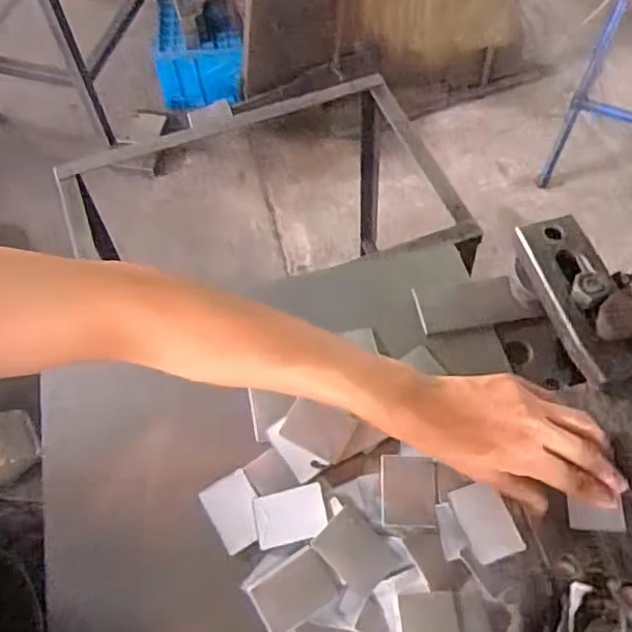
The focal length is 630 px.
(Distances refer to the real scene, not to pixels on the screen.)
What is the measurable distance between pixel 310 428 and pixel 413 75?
150.6 cm

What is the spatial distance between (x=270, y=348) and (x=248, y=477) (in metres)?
0.112

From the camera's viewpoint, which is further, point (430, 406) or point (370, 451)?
point (370, 451)

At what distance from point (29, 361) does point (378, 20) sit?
4.991ft

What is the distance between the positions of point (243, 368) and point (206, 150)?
137.8cm

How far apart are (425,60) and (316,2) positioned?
0.354 m

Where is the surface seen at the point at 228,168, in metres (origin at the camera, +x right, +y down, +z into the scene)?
(-0.228, -0.384, 1.631)

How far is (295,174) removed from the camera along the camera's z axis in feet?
5.314

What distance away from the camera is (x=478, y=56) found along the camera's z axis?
5.441 feet

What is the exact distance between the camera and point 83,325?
319mm

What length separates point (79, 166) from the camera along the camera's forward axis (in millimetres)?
885

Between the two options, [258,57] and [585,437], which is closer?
[585,437]

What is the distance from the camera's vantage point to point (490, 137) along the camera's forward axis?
1.662 meters

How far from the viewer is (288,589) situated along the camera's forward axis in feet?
1.305

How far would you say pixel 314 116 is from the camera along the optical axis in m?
1.682

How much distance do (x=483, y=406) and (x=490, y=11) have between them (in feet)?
4.819

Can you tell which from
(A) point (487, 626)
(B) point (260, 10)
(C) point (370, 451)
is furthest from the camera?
(B) point (260, 10)

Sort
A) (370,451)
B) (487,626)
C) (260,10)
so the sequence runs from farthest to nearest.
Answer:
(260,10) > (370,451) > (487,626)

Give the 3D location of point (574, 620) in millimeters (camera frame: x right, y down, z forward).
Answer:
(135, 159, 326)

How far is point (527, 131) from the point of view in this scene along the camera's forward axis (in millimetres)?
1729

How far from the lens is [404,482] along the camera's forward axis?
0.421m

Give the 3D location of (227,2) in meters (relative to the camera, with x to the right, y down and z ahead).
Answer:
(-0.222, -0.785, 1.572)

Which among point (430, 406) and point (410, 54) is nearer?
point (430, 406)
